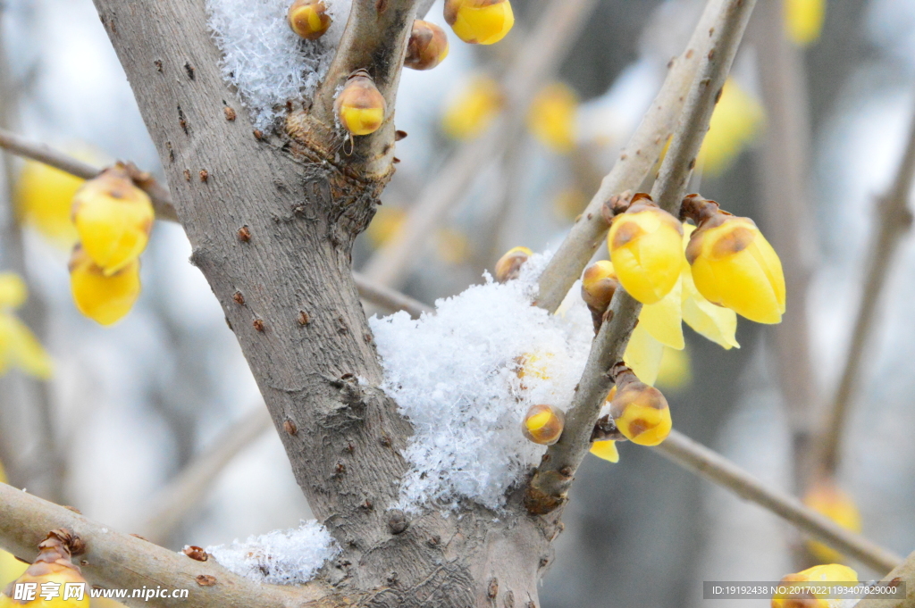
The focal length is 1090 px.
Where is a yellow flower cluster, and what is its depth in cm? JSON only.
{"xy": [110, 243], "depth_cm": 15.0}
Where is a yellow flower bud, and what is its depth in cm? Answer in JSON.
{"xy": [734, 263], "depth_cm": 12.5}
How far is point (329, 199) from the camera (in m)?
0.144
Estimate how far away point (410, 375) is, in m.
0.146
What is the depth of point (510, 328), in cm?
15.1
